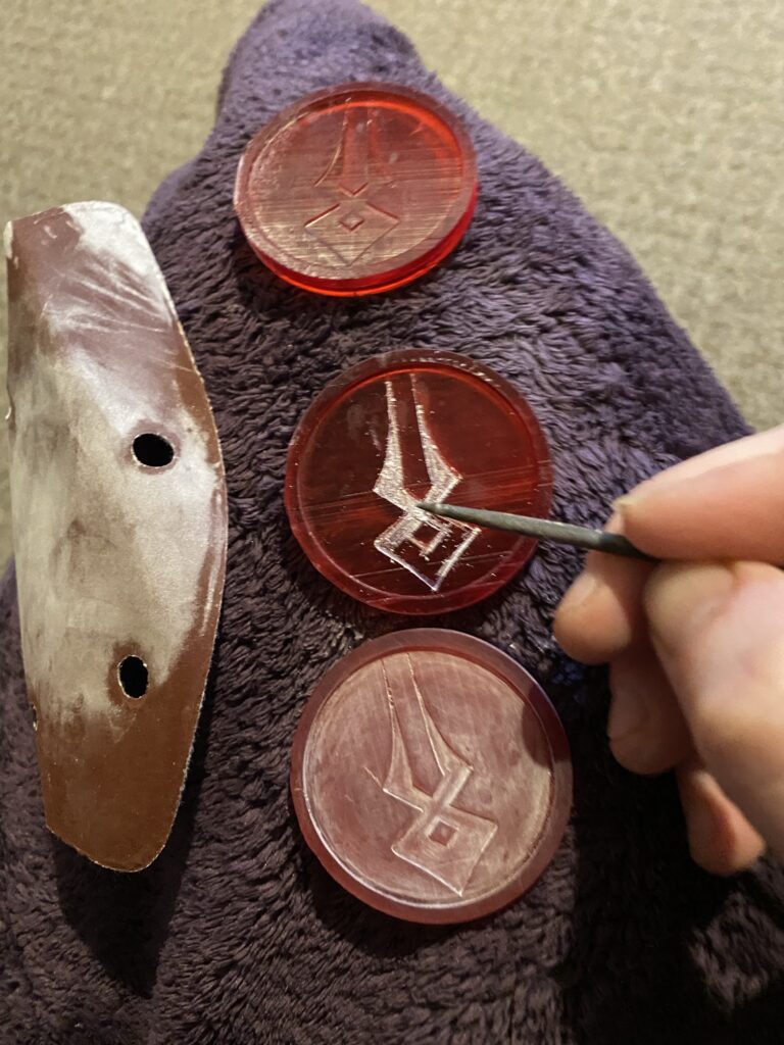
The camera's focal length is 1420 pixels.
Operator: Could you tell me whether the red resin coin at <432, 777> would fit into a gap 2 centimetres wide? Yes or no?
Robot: no
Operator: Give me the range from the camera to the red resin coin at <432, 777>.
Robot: 25.3 centimetres
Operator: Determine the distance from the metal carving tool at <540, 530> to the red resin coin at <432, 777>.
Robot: 5.4 centimetres
